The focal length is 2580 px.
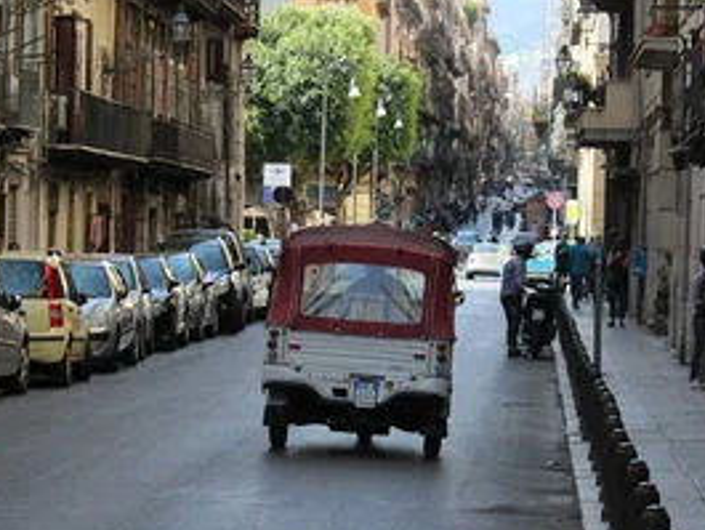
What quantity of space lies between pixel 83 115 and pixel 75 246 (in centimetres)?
366

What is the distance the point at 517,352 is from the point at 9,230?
34.7 ft

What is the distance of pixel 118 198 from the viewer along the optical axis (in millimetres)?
61115

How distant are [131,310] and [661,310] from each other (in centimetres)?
1542

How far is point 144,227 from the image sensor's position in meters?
65.5

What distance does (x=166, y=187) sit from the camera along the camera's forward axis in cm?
6857

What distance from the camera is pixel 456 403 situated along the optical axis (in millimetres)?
31655

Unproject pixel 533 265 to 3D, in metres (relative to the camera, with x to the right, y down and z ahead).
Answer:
(4.80, 0.00, 68.40)

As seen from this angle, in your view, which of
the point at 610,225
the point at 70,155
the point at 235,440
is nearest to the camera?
the point at 235,440

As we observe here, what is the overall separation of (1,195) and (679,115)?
1608cm

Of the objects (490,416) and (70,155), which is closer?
(490,416)

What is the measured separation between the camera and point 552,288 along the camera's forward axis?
4456cm

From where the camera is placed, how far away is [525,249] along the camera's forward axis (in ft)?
150

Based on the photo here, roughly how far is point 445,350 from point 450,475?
1.93 m

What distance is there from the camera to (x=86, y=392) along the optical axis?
105 feet

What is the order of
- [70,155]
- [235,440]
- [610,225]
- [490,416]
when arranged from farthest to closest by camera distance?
[610,225] → [70,155] → [490,416] → [235,440]

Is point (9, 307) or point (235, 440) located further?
point (9, 307)

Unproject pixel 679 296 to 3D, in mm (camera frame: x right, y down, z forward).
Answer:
(5493, 535, 43088)

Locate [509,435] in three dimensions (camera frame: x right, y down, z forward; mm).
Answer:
(1633, 1773, 26795)

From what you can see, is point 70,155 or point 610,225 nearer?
point 70,155

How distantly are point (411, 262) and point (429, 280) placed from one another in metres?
0.25

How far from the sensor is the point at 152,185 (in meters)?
66.1

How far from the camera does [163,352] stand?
43.3 metres
